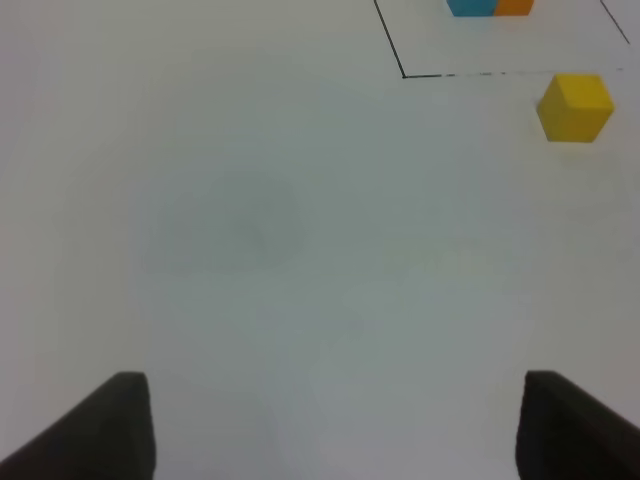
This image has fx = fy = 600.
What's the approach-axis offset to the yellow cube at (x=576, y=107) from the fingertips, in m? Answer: The yellow cube at (x=576, y=107) is 0.38 m ahead.
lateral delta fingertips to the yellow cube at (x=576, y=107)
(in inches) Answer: 8 in to the right or so.
